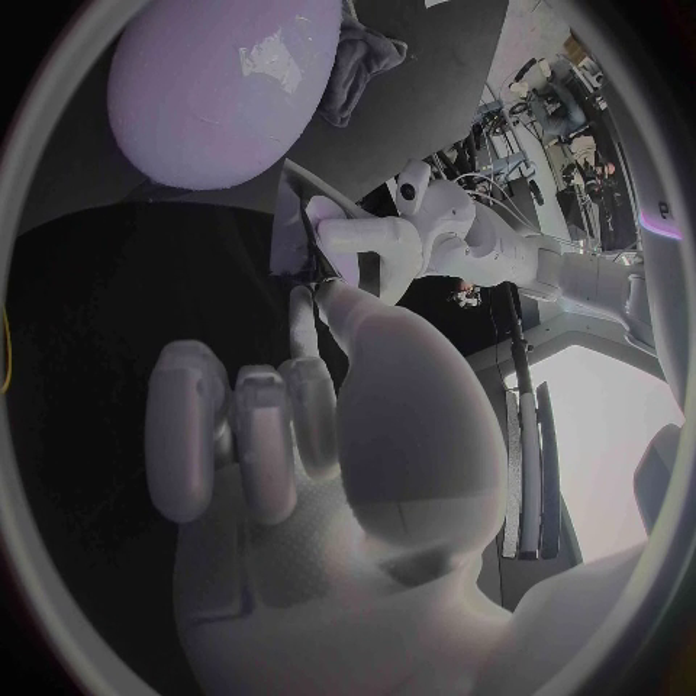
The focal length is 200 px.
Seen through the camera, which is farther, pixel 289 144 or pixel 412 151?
pixel 412 151

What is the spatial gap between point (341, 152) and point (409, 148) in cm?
23.3

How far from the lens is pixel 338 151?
351mm

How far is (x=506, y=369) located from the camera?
1941 millimetres

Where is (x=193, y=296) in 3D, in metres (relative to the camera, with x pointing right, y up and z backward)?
(-0.481, 0.132, -0.513)

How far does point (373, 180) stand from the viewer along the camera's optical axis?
534 mm

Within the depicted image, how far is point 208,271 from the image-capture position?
0.57 m

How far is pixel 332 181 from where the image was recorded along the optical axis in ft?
1.47

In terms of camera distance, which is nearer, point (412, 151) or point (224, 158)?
point (224, 158)

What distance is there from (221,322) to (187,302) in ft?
0.43

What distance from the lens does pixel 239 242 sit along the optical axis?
73.0 cm

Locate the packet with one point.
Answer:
[290, 238]

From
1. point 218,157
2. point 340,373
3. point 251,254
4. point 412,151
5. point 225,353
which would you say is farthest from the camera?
point 340,373

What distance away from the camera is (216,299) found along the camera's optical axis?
1.945ft

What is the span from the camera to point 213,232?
24.23 inches

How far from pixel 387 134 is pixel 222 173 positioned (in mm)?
449

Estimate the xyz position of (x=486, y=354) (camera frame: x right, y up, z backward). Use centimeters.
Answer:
(204.4, -7.9, -233.3)

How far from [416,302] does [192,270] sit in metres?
2.75
